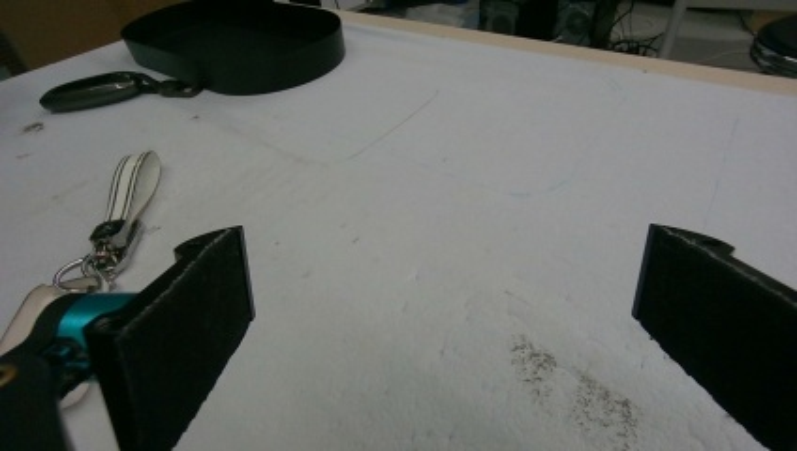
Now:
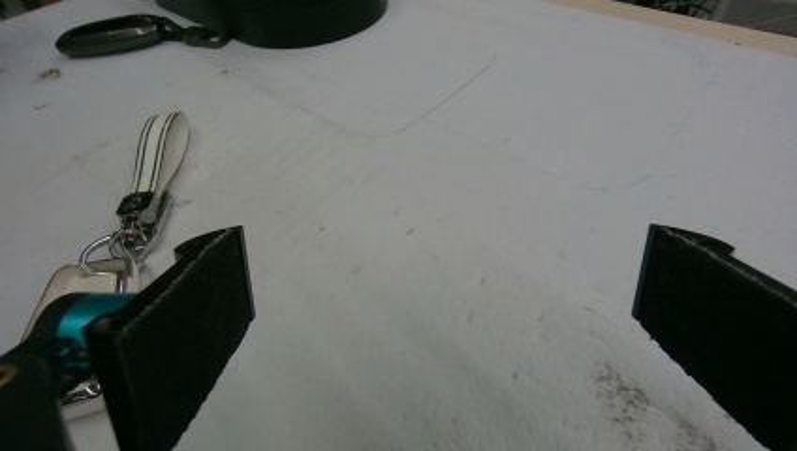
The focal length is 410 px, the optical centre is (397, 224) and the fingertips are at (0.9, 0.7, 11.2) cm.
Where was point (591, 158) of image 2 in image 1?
[516, 170]
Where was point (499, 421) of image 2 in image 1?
[426, 390]
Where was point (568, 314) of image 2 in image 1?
[491, 298]
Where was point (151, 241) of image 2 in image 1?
[121, 262]
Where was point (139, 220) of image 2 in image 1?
[110, 244]
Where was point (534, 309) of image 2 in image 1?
[461, 296]
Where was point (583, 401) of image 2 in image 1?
[500, 367]
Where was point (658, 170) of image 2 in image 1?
[575, 176]
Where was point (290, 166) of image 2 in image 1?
[251, 192]
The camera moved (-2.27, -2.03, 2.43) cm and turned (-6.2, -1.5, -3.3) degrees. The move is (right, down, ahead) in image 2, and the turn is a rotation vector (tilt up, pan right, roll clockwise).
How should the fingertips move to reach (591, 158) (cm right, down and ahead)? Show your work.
Match in image 1: (516, 170)
Lens distortion: small
Corrected for the turn = (516, 170) rotated by (6.2, 1.5, 3.3) degrees = (535, 131)
Parallax in x = 535 - 591 = -56 px
Pixels from centre = 535 - 397 = 138 px
Depth = (focal length * move right - pixels from centre * move ahead) / parallax = (410 * (-2.27) - 138 * 2.43) / (-56) = (-930.7 - 335.34) / (-56) = -1266.04 / (-56) = 22.6 cm
Right of the camera = (x - centre x) * depth / focal length = (591 - 397) * 22.6 / 410 = 10.7 cm
Down from the camera = (y - centre y) * depth / focal length = (158 - 224) * 22.6 / 410 = -3.6 cm
From the fingertips = (right, down, depth) - fingertips = (10.7, -3.6, 22.6) - (0.9, 0.7, 11.2) = (9.8, -4.3, 11.4) cm
Between the fingers? no
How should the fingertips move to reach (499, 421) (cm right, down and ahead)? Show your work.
Match in image 1: (426, 390)
Lens distortion: small
Corrected for the turn = (426, 390) rotated by (6.2, 1.5, 3.3) degrees = (428, 342)
Parallax in y = 342 - 421 = -79 px
Pixels from centre = 342 - 224 = 118 px
Depth = (focal length * move down - pixels from centre * move ahead) / parallax = (410 * (-2.03) - 118 * 2.43) / (-79) = (-832.3 - 286.74) / (-79) = -1119.04 / (-79) = 14.2 cm
Right of the camera = (x - centre x) * depth / focal length = (499 - 397) * 14.2 / 410 = 3.5 cm
Down from the camera = (y - centre y) * depth / focal length = (421 - 224) * 14.2 / 410 = 6.8 cm
From the fingertips = (right, down, depth) - fingertips = (3.5, 6.8, 14.2) - (0.9, 0.7, 11.2) = (2.6, 6.1, 3.0) cm
Between the fingers? no
